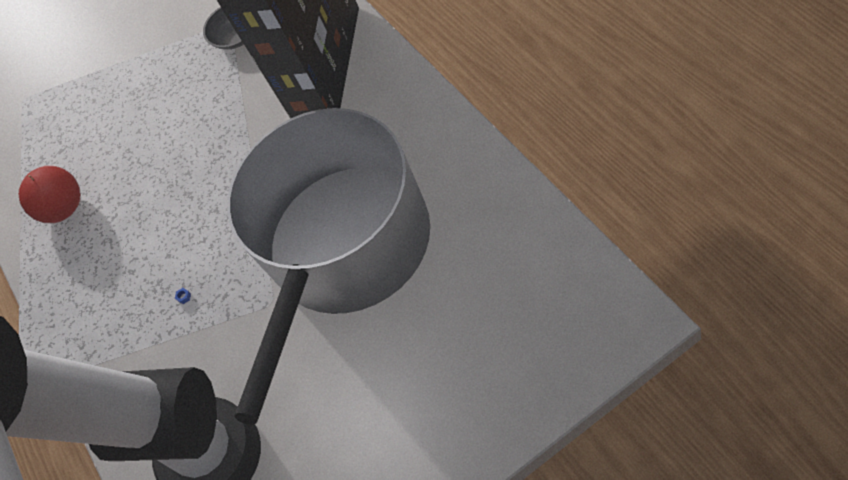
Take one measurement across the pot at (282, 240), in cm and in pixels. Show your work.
True size: about 19.0 cm
Edges: (230, 185), (349, 312)
Apparent size = sqrt((349 - 230)^2 + (312 - 185)^2) = 174 px
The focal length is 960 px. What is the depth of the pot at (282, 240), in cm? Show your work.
Distance = focal length * true size / apparent size = 960 * 19.0 / 174 = 104.8 cm
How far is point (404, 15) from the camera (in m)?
2.21
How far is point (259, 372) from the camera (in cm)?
89.1
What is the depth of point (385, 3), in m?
2.24
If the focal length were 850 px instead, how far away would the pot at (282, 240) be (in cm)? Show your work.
Distance = focal length * true size / apparent size = 850 * 19.0 / 174 = 92.8 cm
